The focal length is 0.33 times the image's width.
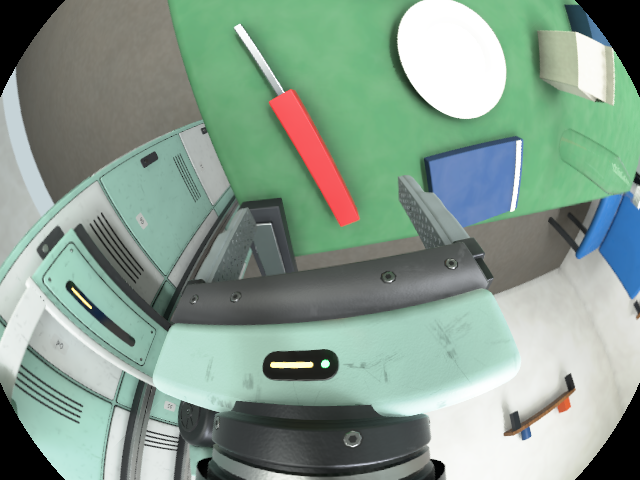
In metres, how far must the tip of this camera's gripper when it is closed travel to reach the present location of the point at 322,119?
0.130

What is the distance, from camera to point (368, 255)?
1.427 m

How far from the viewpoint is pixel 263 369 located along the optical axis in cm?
4.4

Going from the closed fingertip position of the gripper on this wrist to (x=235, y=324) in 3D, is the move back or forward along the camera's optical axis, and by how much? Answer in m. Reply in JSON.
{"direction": "back", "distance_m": 0.091}

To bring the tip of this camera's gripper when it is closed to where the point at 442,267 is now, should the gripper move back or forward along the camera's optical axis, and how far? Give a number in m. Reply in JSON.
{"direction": "back", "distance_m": 0.094}

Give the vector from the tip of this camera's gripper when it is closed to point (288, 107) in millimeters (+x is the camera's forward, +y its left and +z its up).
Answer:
(34, 34, 108)

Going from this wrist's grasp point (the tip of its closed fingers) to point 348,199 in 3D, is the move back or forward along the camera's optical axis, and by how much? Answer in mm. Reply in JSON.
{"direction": "forward", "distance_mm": 103}

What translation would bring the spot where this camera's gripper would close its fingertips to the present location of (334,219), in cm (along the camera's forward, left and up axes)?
(15.6, -1.9, 0.3)

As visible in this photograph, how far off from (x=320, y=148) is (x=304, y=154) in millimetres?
19

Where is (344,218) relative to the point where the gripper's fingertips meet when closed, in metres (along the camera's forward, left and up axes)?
(0.121, -0.030, 0.001)

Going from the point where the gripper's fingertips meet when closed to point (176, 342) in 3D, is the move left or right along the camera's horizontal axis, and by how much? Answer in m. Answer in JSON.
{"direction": "left", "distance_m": 0.051}

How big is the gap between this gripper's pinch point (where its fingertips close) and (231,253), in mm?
72

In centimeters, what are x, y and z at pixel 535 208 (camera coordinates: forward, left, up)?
(27.1, -44.8, 6.5)

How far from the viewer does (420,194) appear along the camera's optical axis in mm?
110

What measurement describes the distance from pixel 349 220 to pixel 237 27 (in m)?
0.276

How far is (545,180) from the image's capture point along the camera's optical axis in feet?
0.752

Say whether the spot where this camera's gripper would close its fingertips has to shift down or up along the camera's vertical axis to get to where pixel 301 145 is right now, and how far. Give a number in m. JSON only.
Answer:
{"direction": "up", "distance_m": 0.074}

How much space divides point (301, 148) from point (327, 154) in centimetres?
2.9

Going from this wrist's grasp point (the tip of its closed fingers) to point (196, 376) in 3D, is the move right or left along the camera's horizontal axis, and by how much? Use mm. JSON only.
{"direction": "left", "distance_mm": 37}

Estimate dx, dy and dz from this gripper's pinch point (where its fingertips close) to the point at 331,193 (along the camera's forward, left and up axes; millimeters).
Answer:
(99, -12, 28)
